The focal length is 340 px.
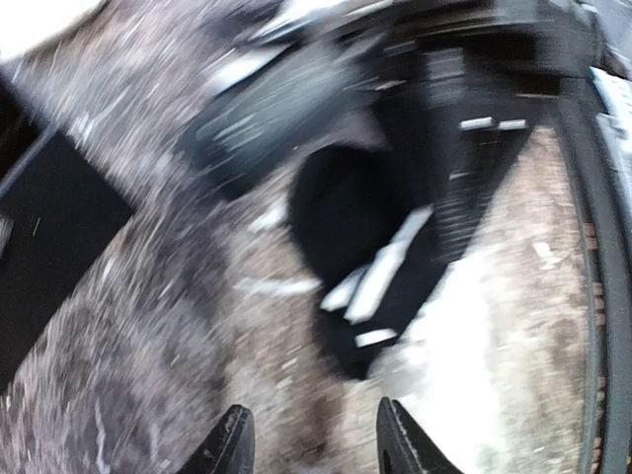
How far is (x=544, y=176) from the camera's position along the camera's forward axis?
0.166m

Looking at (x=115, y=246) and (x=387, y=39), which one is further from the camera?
(x=115, y=246)

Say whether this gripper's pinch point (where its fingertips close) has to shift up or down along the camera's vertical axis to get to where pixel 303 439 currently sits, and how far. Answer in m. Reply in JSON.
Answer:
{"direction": "down", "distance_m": 0.032}

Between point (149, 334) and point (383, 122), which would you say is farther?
point (149, 334)

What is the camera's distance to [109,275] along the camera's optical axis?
161mm

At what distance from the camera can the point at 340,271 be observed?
0.152 m

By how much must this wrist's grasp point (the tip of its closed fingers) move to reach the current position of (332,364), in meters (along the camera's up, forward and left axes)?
(-0.002, 0.047, -0.008)

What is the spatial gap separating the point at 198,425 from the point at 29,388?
11.3cm

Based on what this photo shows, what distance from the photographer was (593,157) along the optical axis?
0.170m

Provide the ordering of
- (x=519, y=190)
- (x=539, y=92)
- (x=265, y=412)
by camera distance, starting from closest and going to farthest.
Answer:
(x=539, y=92), (x=265, y=412), (x=519, y=190)

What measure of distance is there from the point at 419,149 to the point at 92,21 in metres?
0.432

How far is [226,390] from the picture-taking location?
13.5 cm

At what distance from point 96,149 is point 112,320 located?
0.407 feet

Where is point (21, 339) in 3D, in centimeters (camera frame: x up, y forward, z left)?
(-5.6, 13.6, 15.9)

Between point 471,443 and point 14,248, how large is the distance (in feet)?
0.722

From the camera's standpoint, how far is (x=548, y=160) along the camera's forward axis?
0.560 ft

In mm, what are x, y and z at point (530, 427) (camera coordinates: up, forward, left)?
(-87, 116, -102)

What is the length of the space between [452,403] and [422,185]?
9.3 centimetres

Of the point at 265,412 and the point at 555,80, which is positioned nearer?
the point at 555,80

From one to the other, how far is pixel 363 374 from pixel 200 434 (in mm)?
76

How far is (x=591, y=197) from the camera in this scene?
15.9 centimetres

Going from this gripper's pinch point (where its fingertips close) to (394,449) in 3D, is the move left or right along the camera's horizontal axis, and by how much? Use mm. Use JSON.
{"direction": "right", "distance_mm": 19}

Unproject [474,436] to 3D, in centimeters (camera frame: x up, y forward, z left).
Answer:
(-8.6, 11.8, -7.2)

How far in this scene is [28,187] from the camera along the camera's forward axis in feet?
0.353

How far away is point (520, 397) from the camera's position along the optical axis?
0.401ft

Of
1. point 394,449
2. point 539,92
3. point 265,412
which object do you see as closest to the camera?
point 394,449

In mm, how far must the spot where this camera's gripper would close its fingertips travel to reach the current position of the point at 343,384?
46
